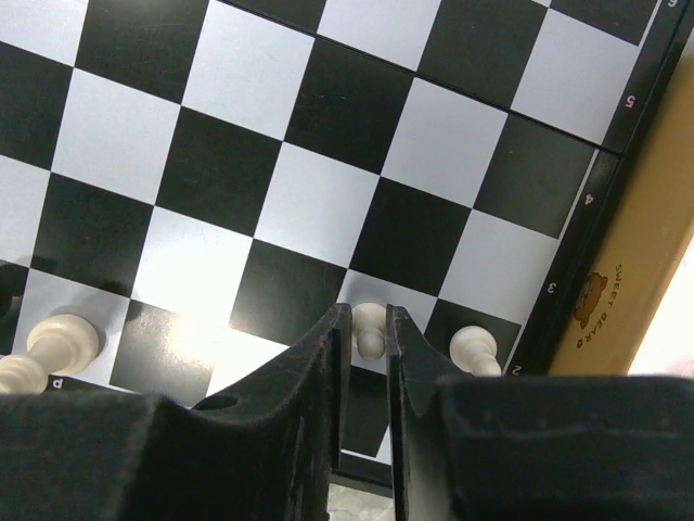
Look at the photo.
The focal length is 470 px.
The straight-line distance between the gripper tips and the board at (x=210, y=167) is 2.7 inches.
